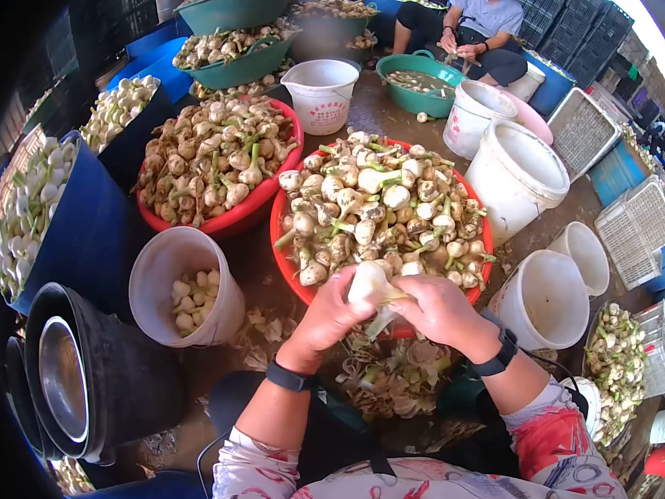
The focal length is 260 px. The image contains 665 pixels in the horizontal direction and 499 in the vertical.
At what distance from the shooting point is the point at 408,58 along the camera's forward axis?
119.7 centimetres

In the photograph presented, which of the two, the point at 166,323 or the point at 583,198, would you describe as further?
the point at 583,198

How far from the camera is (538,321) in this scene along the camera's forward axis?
2.144 ft

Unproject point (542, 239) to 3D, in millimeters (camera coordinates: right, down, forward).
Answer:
(922, -51, 870)

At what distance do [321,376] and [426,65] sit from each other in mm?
1673

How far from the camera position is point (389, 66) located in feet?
3.837

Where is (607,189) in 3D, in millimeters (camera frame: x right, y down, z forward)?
(1907, -451, 986)

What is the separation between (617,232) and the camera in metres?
0.778

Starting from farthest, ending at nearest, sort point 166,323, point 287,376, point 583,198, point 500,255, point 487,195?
point 583,198 → point 500,255 → point 487,195 → point 166,323 → point 287,376

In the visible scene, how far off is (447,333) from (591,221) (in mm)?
1620

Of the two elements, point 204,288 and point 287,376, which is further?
point 204,288

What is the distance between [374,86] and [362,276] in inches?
56.25

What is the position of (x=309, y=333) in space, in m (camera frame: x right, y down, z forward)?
(-0.028, 0.093, 0.277)

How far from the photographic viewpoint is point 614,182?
35.97 inches

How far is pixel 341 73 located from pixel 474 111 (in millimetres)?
564

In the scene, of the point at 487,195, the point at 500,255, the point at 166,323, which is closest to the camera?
the point at 166,323

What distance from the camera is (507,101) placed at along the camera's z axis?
0.852m

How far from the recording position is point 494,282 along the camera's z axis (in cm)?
76.9

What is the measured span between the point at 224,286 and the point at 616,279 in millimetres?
1904

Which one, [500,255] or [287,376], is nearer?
[287,376]

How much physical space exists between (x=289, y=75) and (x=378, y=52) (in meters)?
1.212

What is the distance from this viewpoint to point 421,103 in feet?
3.512

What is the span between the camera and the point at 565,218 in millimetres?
955
